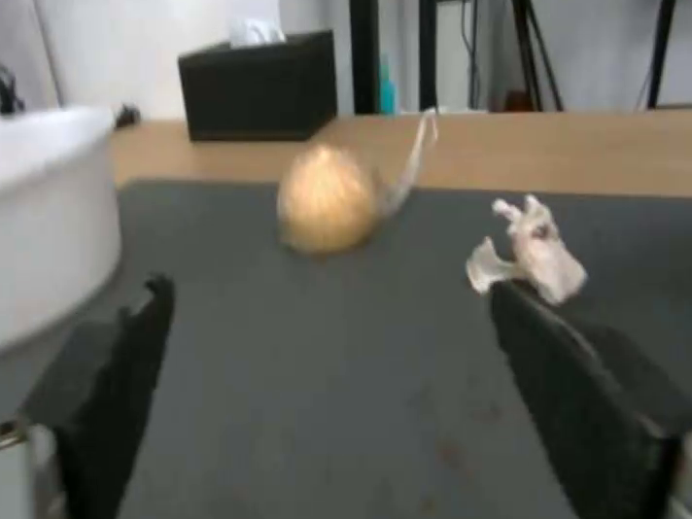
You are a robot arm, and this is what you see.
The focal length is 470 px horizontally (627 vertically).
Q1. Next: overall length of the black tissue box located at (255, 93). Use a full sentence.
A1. Judging from the image, the black tissue box located at (255, 93) is about 226mm long.

